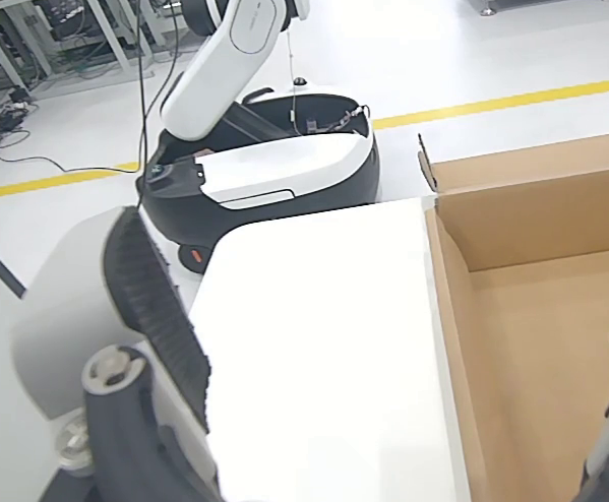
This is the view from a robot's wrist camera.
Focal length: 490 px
The z-distance from the camera to the spot at x=174, y=42 is 3.6 m.
In this photo, of the spot at x=540, y=213 and the spot at x=74, y=209, the one closer to the camera is the spot at x=540, y=213.
Straight-line distance, the spot at x=476, y=61 to the spot at x=226, y=1: 1.5 m.
The distance between the lens and the spot at x=476, y=61 is 2.3 m.
The spot at x=540, y=213 lies at a distance from the spot at x=74, y=209 of about 2.2 m.
Looking through the camera, the spot at x=226, y=1 is about 1.2 m away.
Of the two, the spot at x=585, y=123 and the spot at x=512, y=321, the farther is the spot at x=585, y=123.
